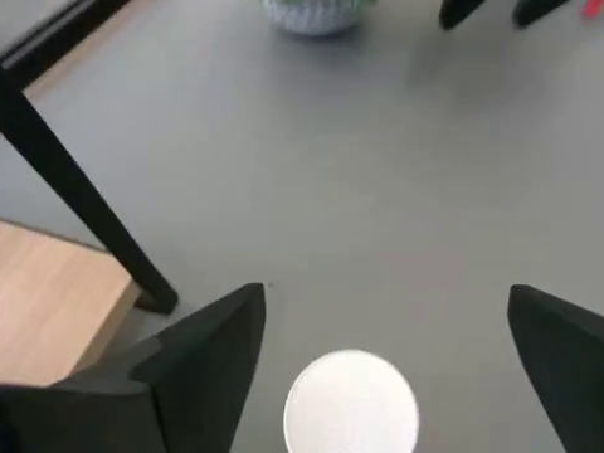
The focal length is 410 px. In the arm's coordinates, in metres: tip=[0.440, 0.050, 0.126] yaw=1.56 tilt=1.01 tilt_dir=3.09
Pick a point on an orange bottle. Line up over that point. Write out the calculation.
Orange bottle: at (351, 403)
Spot straight below the gripper: (373, 362)
Error right in the picture: about -0.008 m
Error up in the picture: about -0.014 m
Picture right, in the arm's axes = (cos(yaw), sin(yaw)) = (cos(1.56), sin(1.56)) = (0.011, 1.000)
Picture up, in the arm's axes = (-sin(yaw), cos(yaw)) = (-1.000, 0.011)
Move = error right * picture right + error up * picture up = -0.008 * (0.011, 1.000) + (-0.014) * (-1.000, 0.011) = (0.014, -0.008) m
New position = tip + move = (0.440, 0.050) + (0.014, -0.008) = (0.454, 0.042) m
Distance to move = sqrt(0.014^2 + (-0.008)^2) = 0.016 m
Lined up before the move (within 0.02 m)? 0.016 < 0.02, so yes
